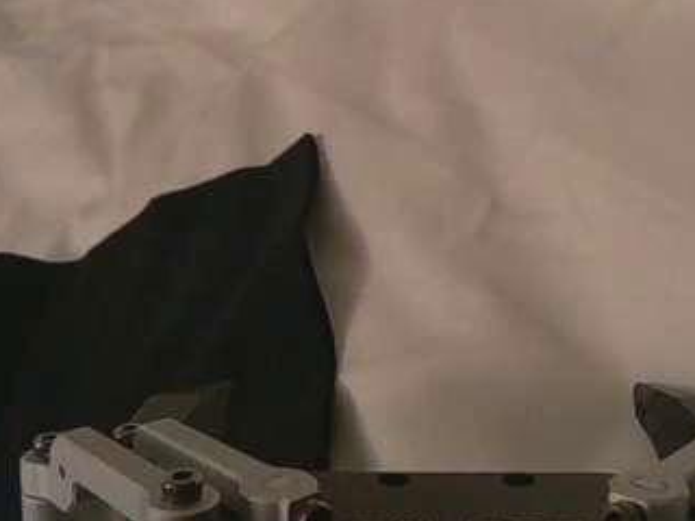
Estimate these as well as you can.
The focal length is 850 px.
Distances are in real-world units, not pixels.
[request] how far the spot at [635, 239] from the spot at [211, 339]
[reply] about 142 mm
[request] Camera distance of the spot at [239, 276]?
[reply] about 302 mm
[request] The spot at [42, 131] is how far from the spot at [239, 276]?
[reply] about 249 mm
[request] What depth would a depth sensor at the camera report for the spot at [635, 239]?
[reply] about 229 mm
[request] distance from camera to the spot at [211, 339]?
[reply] about 291 mm
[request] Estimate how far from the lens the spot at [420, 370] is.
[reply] about 244 mm
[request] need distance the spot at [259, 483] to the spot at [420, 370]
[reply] about 119 mm
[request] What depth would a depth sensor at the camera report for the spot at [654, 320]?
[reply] about 215 mm
